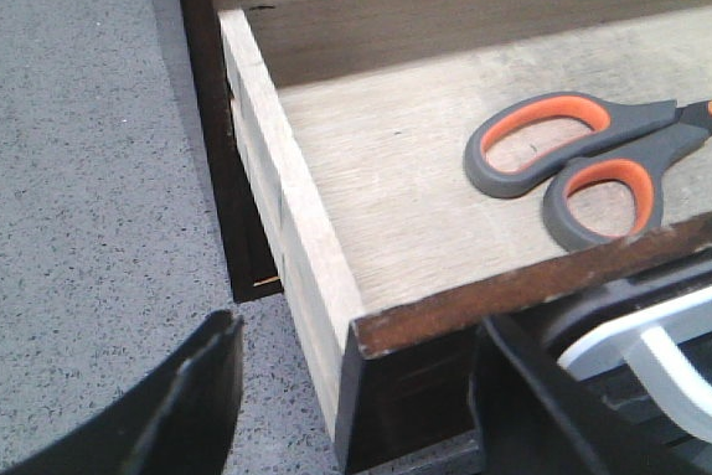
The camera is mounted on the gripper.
Relative to the gripper, the scissors are on the right.
In the tool frame, the drawer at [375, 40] is offset from the fingertips by 0.01 metres to the right, 0.03 metres up and 0.22 metres forward.
Only counting the approach direction, the scissors are forward of the fingertip plane by 0.15 metres.
